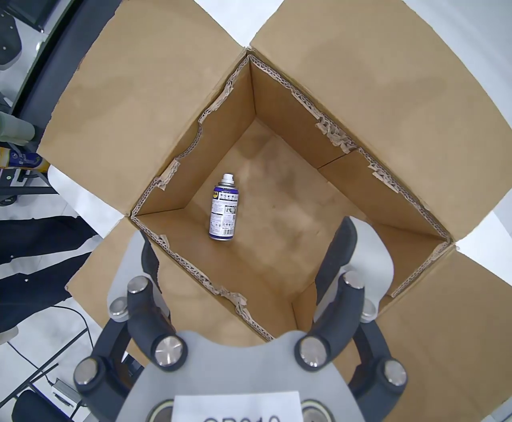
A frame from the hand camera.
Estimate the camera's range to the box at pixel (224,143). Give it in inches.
I'd say 12.5 in.
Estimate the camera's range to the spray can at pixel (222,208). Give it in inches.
I'd say 12.9 in.
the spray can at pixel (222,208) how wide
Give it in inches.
About 1.8 in across.
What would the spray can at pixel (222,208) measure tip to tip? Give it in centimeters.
About 11.6 cm, I think.
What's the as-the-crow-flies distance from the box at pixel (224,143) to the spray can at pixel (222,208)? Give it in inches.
They're about 4.2 in apart.
